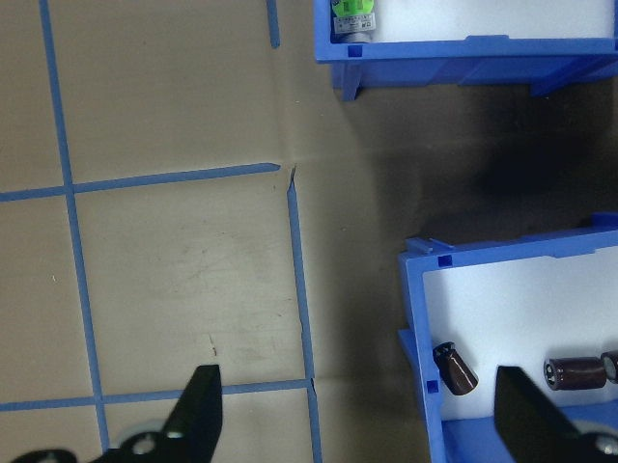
depth from camera for the point at 51,200 -> Somewhere near 0.490 m.
Depth reading at the point at 193,246? -> The camera is 0.485 m from the point at 193,246.
How far into the scene is the point at 386,311, counting from the camera? -> 0.477 m from the camera.
